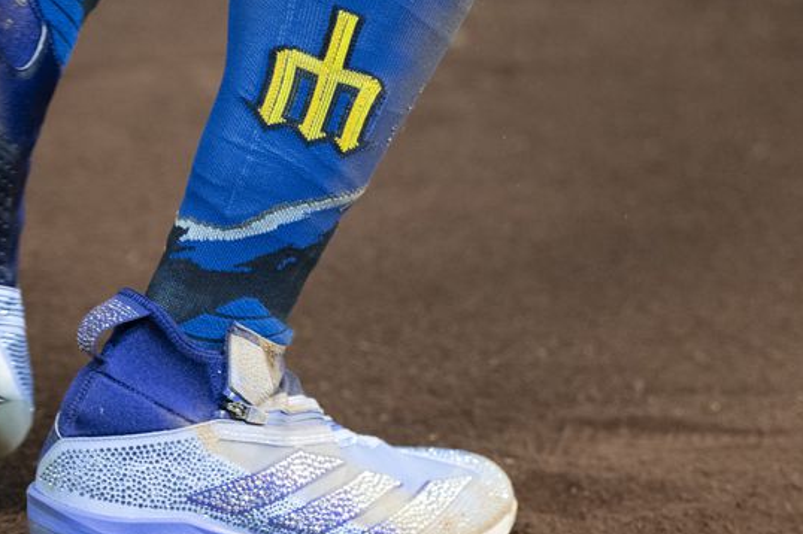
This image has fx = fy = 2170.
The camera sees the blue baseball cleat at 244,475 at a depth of 4 feet.
